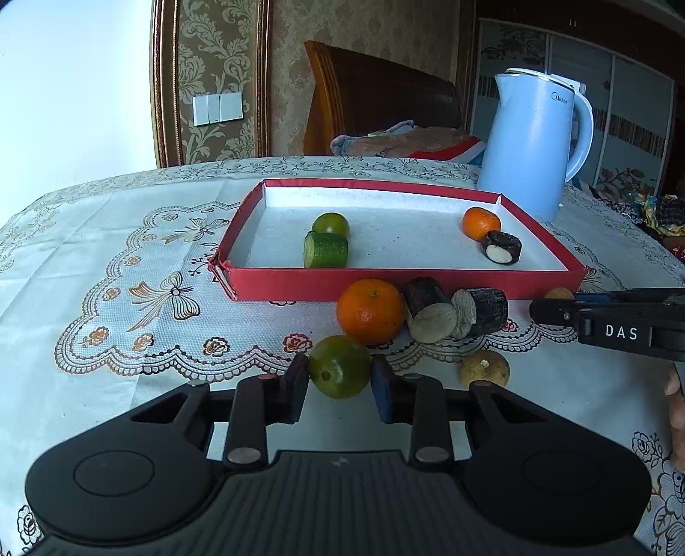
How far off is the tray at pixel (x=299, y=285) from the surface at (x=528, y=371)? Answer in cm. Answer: Roughly 16.8 cm
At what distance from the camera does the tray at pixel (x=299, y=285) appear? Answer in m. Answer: Roughly 0.217 m
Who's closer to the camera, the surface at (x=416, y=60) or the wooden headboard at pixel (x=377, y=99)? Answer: The wooden headboard at pixel (x=377, y=99)
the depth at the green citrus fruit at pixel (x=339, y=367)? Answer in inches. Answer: Roughly 5.5 in
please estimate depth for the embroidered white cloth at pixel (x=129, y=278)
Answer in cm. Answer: Roughly 24.5 cm
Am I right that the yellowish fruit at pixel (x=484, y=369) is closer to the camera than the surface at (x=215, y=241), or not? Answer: Yep
